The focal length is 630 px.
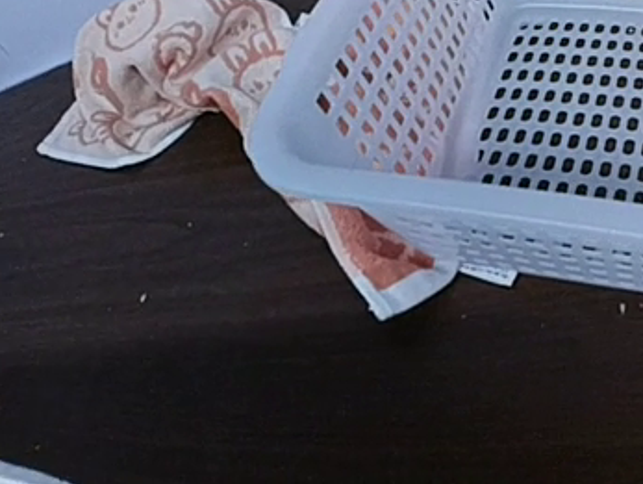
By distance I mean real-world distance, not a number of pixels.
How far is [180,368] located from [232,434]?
5.4 cm

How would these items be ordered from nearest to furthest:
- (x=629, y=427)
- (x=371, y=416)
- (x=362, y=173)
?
(x=362, y=173), (x=629, y=427), (x=371, y=416)

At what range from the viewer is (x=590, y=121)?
0.984 ft

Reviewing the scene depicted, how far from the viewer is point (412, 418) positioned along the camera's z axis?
261mm

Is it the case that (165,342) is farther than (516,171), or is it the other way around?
(165,342)

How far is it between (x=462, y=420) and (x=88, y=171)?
35.1 centimetres

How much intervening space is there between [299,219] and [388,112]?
0.308 feet

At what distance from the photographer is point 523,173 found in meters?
0.298

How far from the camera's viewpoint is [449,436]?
0.820 feet

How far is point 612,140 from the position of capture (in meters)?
0.289

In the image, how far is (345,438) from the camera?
0.268 meters

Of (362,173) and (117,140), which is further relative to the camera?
(117,140)

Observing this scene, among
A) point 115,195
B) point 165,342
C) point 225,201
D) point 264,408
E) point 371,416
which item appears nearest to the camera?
point 371,416

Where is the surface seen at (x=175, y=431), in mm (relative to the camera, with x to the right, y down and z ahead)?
(-77, 95, 307)

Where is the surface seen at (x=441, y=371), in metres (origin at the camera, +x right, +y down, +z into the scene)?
(0.052, 0.057, 0.267)

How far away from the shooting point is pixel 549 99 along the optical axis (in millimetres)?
324

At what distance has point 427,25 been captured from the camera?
304mm

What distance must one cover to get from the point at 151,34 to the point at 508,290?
29.0cm

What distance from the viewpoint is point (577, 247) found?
20.7 centimetres

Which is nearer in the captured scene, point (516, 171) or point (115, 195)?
point (516, 171)

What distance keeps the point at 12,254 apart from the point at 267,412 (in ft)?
0.932

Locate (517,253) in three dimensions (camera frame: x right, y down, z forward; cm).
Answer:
(7.7, 0.4, 23.8)

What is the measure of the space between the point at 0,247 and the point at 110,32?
0.628 feet
